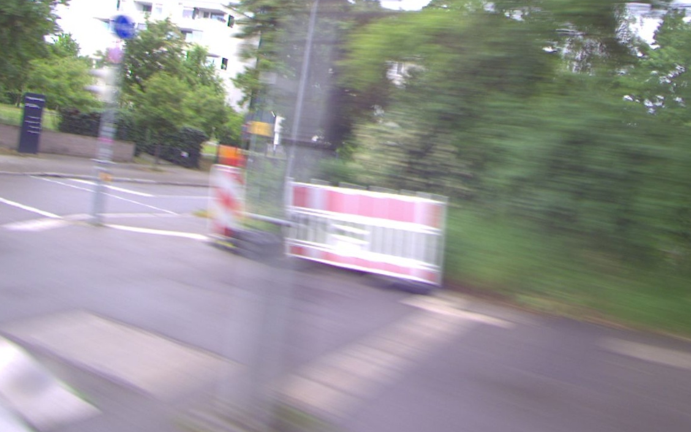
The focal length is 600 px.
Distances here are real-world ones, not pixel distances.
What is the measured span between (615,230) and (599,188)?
56 cm

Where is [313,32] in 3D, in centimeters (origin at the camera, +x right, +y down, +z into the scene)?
(-16, -93, 314)

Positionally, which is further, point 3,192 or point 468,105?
point 3,192

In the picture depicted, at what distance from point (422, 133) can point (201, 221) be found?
6.41 meters

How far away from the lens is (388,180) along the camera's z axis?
11675 millimetres

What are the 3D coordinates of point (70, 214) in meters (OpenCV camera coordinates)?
(-5.66, -0.06, 13.00)

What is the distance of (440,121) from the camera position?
1061 centimetres

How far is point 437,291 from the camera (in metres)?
6.92

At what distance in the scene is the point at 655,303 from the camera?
6.16m

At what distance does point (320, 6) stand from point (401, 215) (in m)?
4.08

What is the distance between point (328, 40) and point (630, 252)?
5.12 meters

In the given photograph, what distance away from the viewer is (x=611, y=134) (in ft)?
21.0

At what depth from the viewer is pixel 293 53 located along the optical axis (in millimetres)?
17775

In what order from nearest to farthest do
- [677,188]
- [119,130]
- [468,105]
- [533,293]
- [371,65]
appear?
[677,188], [533,293], [468,105], [371,65], [119,130]

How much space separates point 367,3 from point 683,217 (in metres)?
4.57

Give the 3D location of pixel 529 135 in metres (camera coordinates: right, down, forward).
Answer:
(2.39, -1.01, 7.63)

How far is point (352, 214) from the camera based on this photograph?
7321mm

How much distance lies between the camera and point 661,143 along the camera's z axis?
6.28m

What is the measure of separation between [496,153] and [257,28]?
933 cm

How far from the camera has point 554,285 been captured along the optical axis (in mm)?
6726

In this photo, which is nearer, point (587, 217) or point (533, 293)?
point (533, 293)

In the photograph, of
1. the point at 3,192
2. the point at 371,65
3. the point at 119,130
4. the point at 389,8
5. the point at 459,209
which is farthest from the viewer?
the point at 119,130

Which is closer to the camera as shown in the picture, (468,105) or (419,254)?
(419,254)
